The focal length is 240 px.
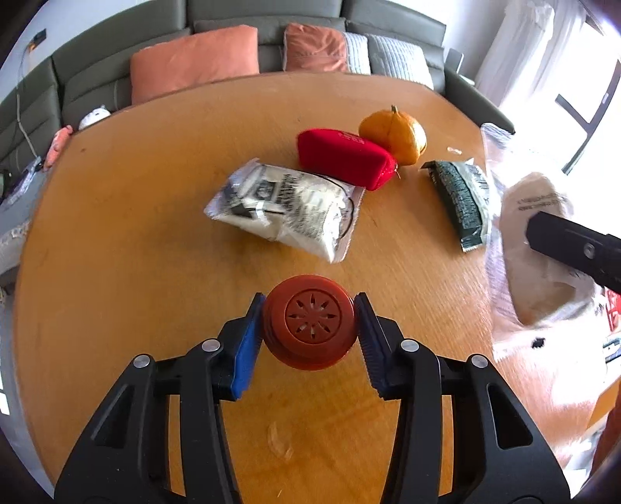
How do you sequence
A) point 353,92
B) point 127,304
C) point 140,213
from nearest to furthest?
1. point 127,304
2. point 140,213
3. point 353,92

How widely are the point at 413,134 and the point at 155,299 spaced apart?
0.800 feet

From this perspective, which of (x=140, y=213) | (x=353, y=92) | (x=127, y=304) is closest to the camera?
(x=127, y=304)

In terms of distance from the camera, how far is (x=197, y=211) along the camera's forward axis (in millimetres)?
166

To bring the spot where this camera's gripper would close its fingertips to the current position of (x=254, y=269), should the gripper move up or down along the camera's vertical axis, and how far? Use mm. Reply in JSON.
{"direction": "up", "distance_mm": 21}

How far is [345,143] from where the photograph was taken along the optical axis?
0.17 m

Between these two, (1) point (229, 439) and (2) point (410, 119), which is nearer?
(1) point (229, 439)

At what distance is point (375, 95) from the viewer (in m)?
0.32

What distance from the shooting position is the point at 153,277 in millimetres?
135

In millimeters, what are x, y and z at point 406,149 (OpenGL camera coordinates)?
(86, 90, -193)

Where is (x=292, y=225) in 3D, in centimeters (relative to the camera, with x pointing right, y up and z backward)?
(-1.2, 1.4, -14.6)

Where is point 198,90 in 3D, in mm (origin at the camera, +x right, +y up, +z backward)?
(-174, 241, -279)

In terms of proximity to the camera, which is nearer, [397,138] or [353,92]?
[397,138]

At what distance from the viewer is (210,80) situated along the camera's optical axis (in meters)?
0.70

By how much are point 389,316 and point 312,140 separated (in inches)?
5.64

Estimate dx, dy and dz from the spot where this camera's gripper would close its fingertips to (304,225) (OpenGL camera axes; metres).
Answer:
(-0.005, 0.048, -0.014)

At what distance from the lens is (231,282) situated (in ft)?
0.47

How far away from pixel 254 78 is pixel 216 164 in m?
0.23

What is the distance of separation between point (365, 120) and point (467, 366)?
0.698 feet

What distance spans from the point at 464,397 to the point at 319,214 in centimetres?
12.5

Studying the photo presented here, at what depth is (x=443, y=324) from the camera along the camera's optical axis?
5.65 inches

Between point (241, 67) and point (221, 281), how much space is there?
95.3 cm

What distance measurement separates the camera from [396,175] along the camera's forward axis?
216mm

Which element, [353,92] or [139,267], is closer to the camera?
[139,267]

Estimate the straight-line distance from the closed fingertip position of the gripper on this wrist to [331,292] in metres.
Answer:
0.04

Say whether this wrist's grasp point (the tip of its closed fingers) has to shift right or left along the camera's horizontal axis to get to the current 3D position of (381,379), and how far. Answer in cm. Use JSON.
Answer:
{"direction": "right", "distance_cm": 2.2}

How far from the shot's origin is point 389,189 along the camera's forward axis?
0.20 metres
